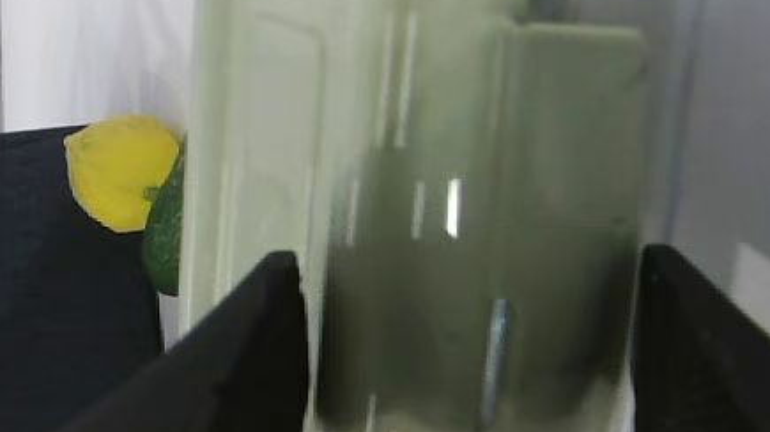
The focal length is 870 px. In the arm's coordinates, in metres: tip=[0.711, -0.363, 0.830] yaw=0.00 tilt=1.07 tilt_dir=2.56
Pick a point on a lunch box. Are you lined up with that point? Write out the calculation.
Lunch box: pixel (431, 176)
Going straight down, the gripper lands at: (462, 308)
Error right in the picture ≈ 0.015 m, ignoring height (the point only appears left of the landing spot because of the viewpoint)
Error up in the picture ≈ 0.018 m
Picture right, in the arm's axes = (cos(yaw), sin(yaw)) = (cos(0.00), sin(0.00)) = (1.000, 0.000)
Picture up, in the arm's axes = (-sin(yaw), cos(yaw)) = (0.000, 1.000)
Move = error right × picture right + error up × picture up = 0.015 × (1.000, 0.000) + 0.018 × (0.000, 1.000) = (0.015, 0.018) m
Goal = tip + move = (0.711, -0.363) + (0.015, 0.018) = (0.726, -0.345) m
Distance to move = √(0.015² + 0.018²) = 0.023 m
Lined up (within 0.02 m)? 0.023 ≥ 0.02, so no
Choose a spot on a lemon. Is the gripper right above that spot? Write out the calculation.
Lemon: pixel (121, 172)
Going straight down, the gripper lands at: (462, 308)
Error right in the picture ≈ -0.279 m
Error up in the picture ≈ 0.024 m
Picture right, in the arm's axes = (cos(yaw), sin(yaw)) = (cos(0.00), sin(0.00)) = (1.000, 0.000)
Picture up, in the arm's axes = (-sin(yaw), cos(yaw)) = (0.000, 1.000)
Move = error right × picture right + error up × picture up = -0.279 × (1.000, 0.000) + 0.024 × (0.000, 1.000) = (-0.279, 0.024) m
Goal = tip + move = (0.711, -0.363) + (-0.279, 0.024) = (0.432, -0.339) m
Distance to move = √((-0.279)² + 0.024²) = 0.280 m
Lined up (within 0.02 m)? 0.280 ≥ 0.02, so no
